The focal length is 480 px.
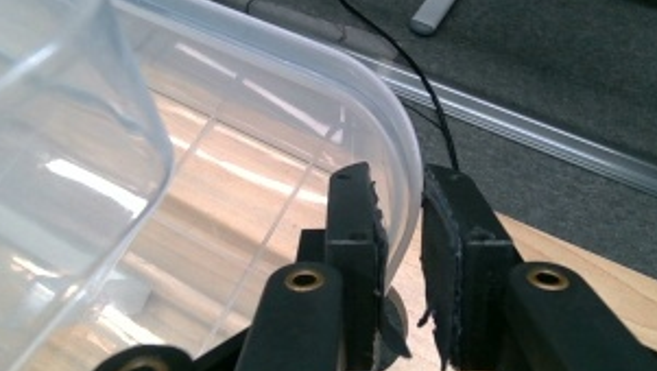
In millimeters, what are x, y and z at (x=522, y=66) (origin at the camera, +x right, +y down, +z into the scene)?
(498, -305, 1177)

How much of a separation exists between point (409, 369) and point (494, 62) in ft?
3.697

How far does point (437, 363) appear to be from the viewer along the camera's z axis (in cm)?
20.9

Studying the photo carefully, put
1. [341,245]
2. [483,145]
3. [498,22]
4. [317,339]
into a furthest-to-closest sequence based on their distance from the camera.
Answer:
1. [498,22]
2. [483,145]
3. [341,245]
4. [317,339]

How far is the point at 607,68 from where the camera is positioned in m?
1.167

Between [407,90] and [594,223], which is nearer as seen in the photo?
[594,223]

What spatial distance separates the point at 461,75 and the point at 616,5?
0.548 m

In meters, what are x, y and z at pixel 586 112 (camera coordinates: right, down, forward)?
(0.622, -0.176, 1.102)

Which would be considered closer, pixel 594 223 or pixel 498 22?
pixel 594 223

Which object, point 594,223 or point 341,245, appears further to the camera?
point 594,223

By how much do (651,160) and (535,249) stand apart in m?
1.021

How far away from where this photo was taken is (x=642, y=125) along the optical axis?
108.0 cm

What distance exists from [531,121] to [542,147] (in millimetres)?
71

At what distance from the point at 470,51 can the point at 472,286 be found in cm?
123.7

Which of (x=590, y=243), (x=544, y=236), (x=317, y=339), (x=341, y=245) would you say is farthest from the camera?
(x=590, y=243)

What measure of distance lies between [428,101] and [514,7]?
43.4cm

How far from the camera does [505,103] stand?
112.3cm

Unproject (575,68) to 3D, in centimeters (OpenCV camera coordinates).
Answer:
(63.4, -30.0, 117.0)

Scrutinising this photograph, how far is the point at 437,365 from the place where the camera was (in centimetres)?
20.9

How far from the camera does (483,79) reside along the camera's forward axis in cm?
115.9

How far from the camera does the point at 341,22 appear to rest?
126.0cm

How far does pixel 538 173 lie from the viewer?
3.406ft

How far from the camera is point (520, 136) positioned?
107.9 centimetres
